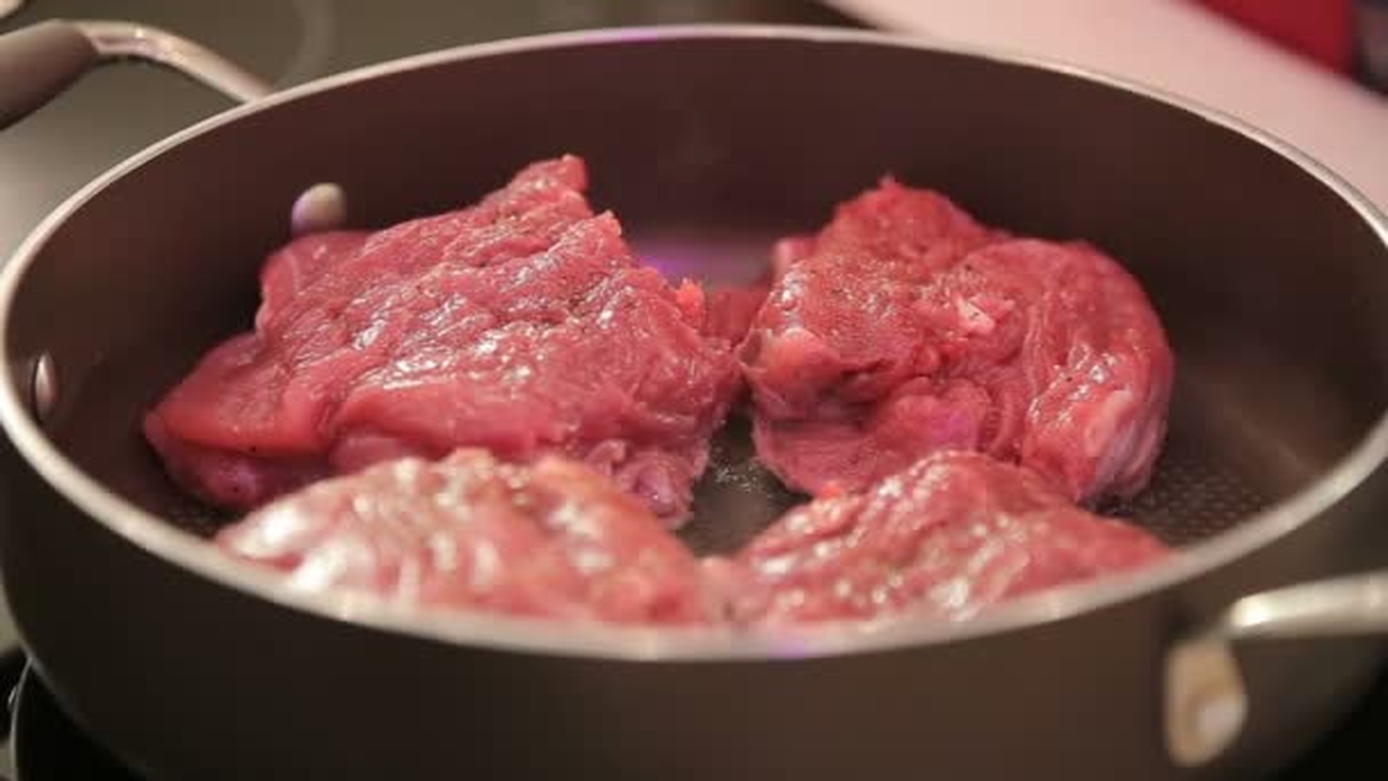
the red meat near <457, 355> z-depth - 535 millimetres
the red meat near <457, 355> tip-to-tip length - 125 millimetres
